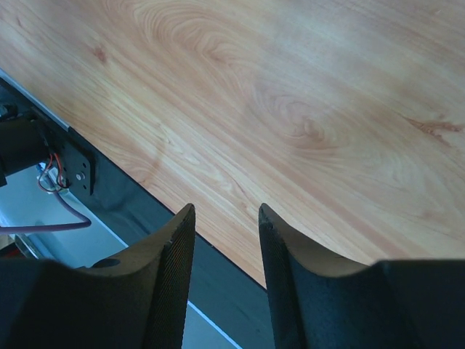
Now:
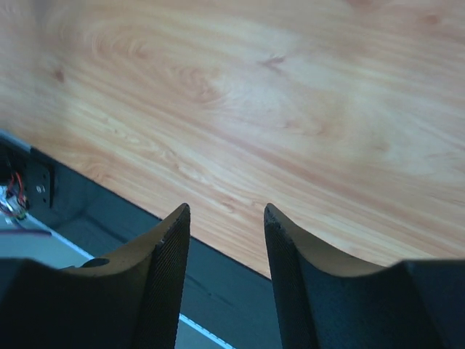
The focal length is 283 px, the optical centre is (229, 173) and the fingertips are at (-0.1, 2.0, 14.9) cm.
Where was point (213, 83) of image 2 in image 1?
[321, 128]
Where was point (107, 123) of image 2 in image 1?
[158, 129]
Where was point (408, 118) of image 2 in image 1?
out of view
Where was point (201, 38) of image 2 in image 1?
[312, 57]
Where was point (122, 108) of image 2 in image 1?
[180, 118]
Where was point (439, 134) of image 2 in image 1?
out of view
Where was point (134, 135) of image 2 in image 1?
[192, 154]
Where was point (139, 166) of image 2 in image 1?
[195, 189]
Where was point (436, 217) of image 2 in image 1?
out of view
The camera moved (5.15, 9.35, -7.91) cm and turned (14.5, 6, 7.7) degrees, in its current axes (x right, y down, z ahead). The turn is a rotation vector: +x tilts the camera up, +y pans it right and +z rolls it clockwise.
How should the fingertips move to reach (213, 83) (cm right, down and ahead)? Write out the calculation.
Same point in image 1: (321, 128)
Lens distortion: small
With the camera's turn undone = (321, 128) rotated by (-14.5, -6, -7.7) degrees = (286, 191)
Shift in y = 191 − 83 = 108 px
Pixels from centre = 191 − 173 = 18 px
Depth = (focal length × move down − pixels from centre × move ahead) / shift = (283 × 9.35 − 18 × (-7.91)) / 108 = (2646.05 − (-142.38)) / 108 = 2788.43 / 108 = 25.8 cm
Right of the camera = (x − centre x) × depth / focal length = (213 − 229) × 25.8 / 283 = -1.5 cm
Down from the camera = (y − centre y) × depth / focal length = (83 − 173) × 25.8 / 283 = -8.2 cm
From the fingertips = (right, down, depth) − fingertips = (-1.5, -8.2, 25.8) − (-0.1, 2.0, 14.9) = (-1.4, -10.2, 10.9) cm
Between the fingers? no
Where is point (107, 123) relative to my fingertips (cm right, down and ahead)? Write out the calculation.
Same point in image 1: (158, 129)
Lens distortion: small
With the camera's turn undone = (158, 129) rotated by (-14.5, -6, -7.7) degrees = (125, 213)
Shift in y = 213 − 123 = 90 px
Pixels from centre = 213 − 173 = 40 px
Depth = (focal length × move down − pixels from centre × move ahead) / shift = (283 × 9.35 − 40 × (-7.91)) / 90 = (2646.05 − (-316.4)) / 90 = 2962.45 / 90 = 32.9 cm
Right of the camera ≈ -14.4 cm
Down from the camera ≈ -5.9 cm
From the fingertips = (right, down, depth) − fingertips = (-14.4, -5.9, 32.9) − (-0.1, 2.0, 14.9) = (-14.3, -7.9, 18.0) cm
Between the fingers? no
